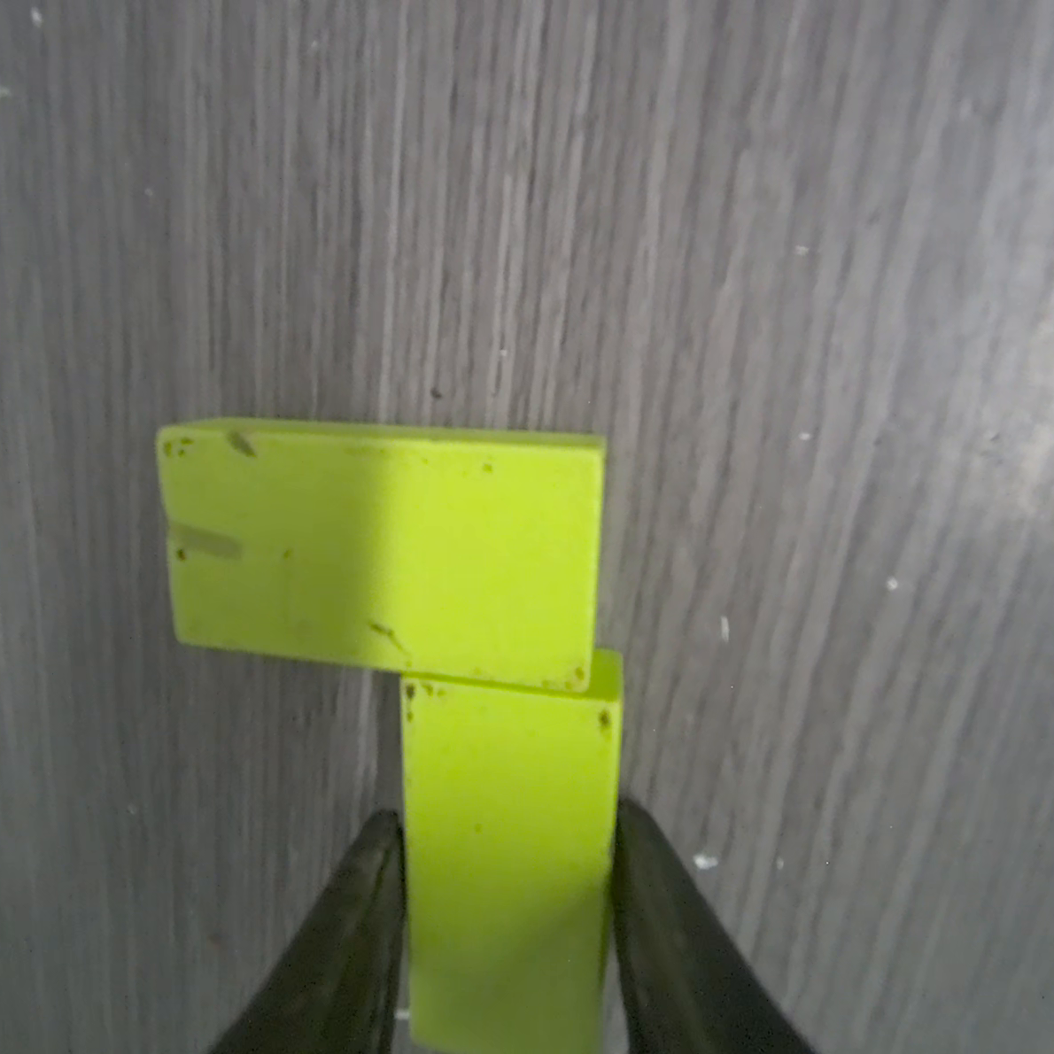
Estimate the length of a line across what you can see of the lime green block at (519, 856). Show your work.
Actual size ~ 2.9 cm
Edge pixels: (406, 856), (611, 856)
Apparent size = 611 - 406 = 205 px
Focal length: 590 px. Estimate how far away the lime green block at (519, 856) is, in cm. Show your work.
Depth = focal length * actual size / apparent size = 590 * 2.9 / 205 = 8.3 cm
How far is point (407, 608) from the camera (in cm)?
7.8
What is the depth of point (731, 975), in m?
0.063
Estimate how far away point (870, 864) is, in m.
0.087
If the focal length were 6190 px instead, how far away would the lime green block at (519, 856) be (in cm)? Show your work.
Depth = focal length * actual size / apparent size = 6190 * 2.9 / 205 = 87.6 cm
